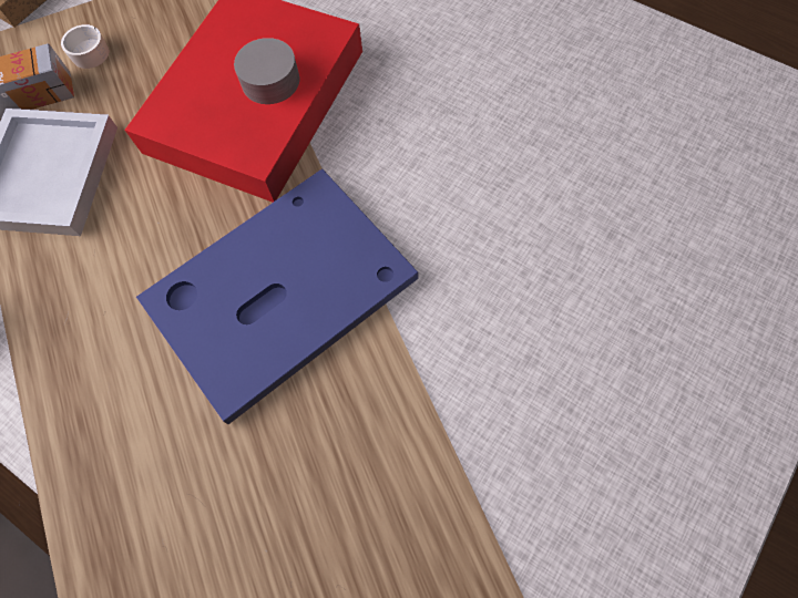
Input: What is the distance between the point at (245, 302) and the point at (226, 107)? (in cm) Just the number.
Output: 16.3
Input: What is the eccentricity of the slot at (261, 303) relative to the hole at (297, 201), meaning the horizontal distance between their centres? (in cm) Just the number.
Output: 8.8
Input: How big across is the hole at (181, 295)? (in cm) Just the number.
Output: 2.3
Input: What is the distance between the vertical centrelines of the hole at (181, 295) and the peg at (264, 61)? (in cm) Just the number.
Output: 18.9
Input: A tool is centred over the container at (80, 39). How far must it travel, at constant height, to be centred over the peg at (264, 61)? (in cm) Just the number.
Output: 19.0
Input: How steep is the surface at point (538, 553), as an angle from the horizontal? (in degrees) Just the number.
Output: 0
